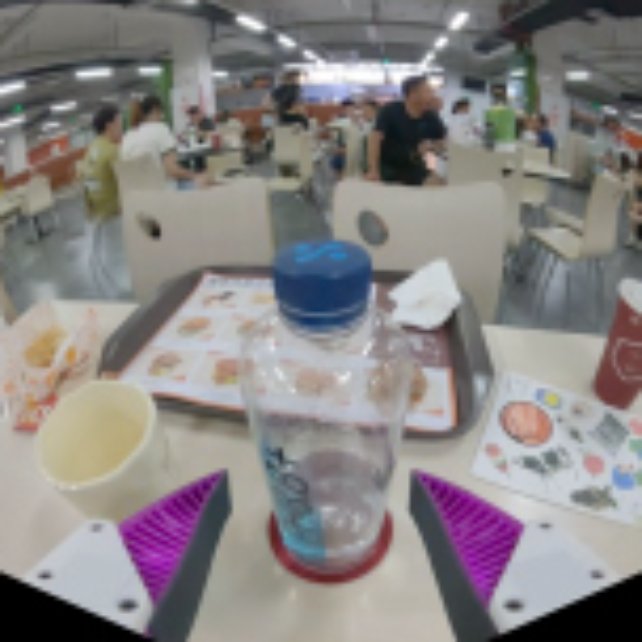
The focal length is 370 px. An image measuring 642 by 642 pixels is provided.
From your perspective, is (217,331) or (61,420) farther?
(217,331)

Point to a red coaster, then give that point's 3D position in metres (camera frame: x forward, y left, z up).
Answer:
(327, 576), at (0.203, -0.004, -0.170)

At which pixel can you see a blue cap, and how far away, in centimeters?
[323, 280], 10.2 centimeters

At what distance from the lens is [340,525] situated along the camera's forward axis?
15.5cm

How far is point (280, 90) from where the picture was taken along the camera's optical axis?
3.126 metres

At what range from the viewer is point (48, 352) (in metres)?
0.366

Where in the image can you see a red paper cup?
(635, 344)

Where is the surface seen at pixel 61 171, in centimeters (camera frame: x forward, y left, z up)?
(520.4, 489.1, 291.3)

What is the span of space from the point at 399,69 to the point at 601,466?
754.9 cm

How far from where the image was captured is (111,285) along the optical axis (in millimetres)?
2562

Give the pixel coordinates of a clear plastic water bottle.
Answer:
(327, 420)

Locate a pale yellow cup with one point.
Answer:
(95, 441)

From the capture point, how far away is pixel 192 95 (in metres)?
5.366

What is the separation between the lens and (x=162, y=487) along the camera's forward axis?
198 mm

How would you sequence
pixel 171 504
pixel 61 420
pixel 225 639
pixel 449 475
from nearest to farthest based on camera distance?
pixel 171 504 < pixel 225 639 < pixel 61 420 < pixel 449 475

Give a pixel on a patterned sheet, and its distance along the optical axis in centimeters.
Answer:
[559,449], 27.3 centimeters

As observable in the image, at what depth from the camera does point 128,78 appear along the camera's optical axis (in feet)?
17.585

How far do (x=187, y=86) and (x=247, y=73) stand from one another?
4.124ft

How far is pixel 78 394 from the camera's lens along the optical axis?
0.707ft

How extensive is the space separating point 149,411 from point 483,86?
7638 millimetres

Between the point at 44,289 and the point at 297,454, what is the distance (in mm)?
3547

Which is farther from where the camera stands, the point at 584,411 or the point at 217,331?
the point at 217,331

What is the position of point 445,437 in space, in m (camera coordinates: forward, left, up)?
(0.287, -0.105, -0.097)
